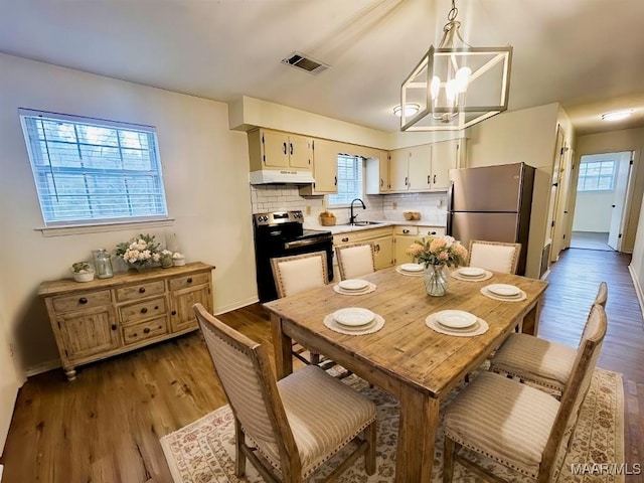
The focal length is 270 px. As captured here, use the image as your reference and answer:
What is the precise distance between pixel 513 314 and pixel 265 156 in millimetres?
2789

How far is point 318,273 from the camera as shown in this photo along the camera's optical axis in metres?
2.11

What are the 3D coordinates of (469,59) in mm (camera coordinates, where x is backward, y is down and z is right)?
(-2207, -1463, 1187)

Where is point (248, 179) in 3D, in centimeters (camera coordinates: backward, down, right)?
(-339, -77, -91)

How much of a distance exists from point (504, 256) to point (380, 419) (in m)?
1.60

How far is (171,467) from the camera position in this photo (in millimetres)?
1405

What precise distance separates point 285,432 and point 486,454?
786 millimetres

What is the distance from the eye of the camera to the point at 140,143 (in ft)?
8.73

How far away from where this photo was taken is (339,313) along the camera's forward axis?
1371mm

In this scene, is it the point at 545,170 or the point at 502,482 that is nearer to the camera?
the point at 502,482

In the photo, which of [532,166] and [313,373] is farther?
[532,166]

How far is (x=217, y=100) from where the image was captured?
301 centimetres

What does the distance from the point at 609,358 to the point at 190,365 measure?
341cm

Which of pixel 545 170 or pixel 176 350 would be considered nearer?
pixel 176 350

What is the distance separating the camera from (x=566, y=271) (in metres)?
4.63

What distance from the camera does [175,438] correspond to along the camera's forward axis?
5.16ft

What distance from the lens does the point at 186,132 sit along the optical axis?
9.41 feet

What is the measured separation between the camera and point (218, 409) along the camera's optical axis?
70.7 inches

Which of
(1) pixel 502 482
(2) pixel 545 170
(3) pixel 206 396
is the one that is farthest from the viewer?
(2) pixel 545 170

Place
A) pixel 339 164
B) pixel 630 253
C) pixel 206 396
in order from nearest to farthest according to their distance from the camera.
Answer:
pixel 206 396 → pixel 339 164 → pixel 630 253

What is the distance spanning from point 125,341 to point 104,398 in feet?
1.61

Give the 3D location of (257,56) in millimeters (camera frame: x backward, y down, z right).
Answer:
(-2098, -1413, -497)

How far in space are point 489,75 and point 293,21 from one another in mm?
1899
